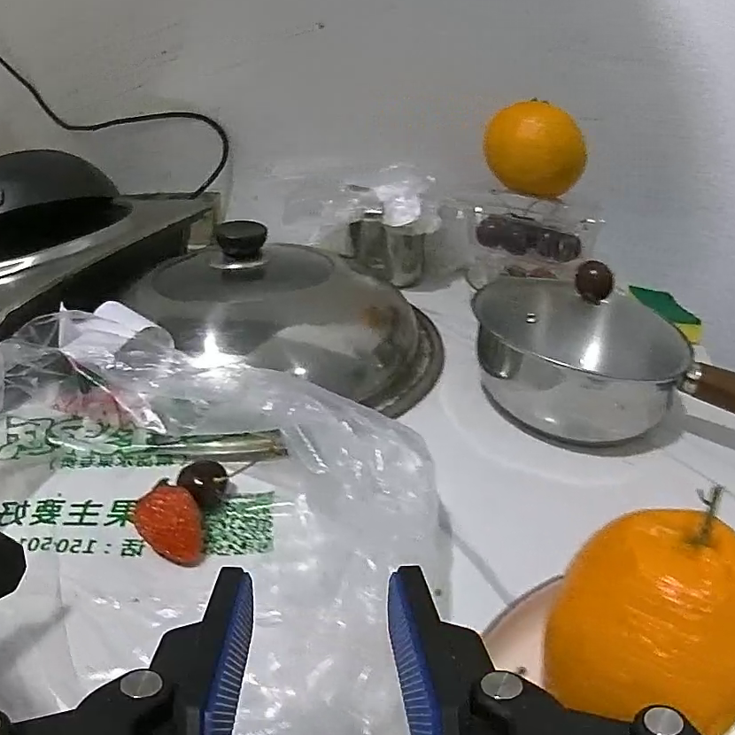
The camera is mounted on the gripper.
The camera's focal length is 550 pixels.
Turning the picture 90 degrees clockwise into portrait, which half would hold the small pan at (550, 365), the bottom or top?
bottom
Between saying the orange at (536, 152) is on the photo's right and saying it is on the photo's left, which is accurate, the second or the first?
the first
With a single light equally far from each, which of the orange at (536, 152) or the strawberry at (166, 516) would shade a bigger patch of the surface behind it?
the orange
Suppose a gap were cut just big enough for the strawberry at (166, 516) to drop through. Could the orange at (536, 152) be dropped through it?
no
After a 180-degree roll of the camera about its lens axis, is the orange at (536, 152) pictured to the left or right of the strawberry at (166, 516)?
left
